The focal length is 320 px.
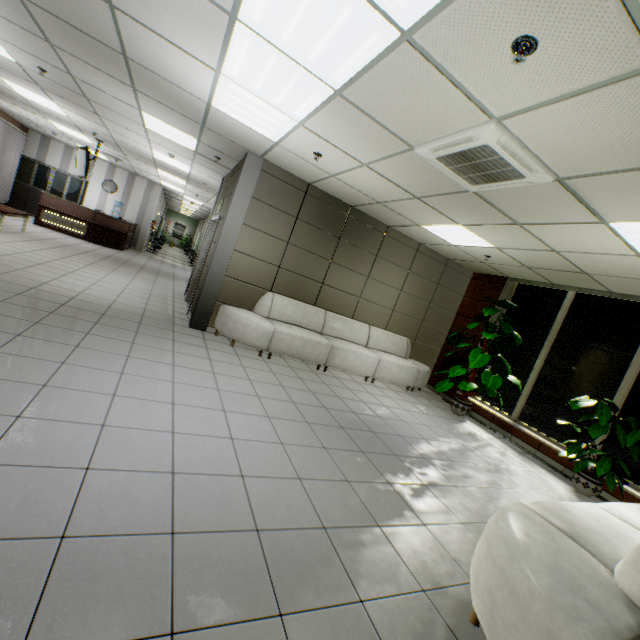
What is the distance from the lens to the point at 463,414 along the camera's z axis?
6.83 m

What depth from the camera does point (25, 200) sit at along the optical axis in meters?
13.1

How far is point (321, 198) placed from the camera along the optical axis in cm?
626

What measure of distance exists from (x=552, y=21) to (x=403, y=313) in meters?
6.32

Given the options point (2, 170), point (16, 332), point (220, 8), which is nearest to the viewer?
point (220, 8)

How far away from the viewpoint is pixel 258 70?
10.2ft

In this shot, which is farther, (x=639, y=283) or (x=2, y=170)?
(x=2, y=170)

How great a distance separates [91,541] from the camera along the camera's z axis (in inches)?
61.9

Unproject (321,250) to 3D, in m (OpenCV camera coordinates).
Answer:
(0.03, -1.42, 6.53)

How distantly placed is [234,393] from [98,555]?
2.32 metres

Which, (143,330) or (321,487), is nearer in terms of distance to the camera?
(321,487)

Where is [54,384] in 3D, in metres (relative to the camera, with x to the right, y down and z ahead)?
(-2.23, 0.54, 2.69)

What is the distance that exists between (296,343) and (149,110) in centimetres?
468

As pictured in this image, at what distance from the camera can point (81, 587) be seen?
1.37 metres

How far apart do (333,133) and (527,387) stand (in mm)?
6181

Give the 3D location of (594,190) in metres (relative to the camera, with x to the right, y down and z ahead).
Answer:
(2.57, -1.21, 2.99)

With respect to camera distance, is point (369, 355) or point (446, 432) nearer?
point (446, 432)

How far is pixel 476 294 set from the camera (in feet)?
26.7

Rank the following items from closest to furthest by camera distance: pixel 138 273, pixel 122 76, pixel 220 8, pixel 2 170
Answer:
pixel 220 8, pixel 122 76, pixel 138 273, pixel 2 170

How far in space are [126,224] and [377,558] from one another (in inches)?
569

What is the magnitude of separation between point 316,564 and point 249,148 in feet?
18.7

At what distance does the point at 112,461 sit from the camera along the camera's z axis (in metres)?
2.11

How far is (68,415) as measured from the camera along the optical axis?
2.39 m
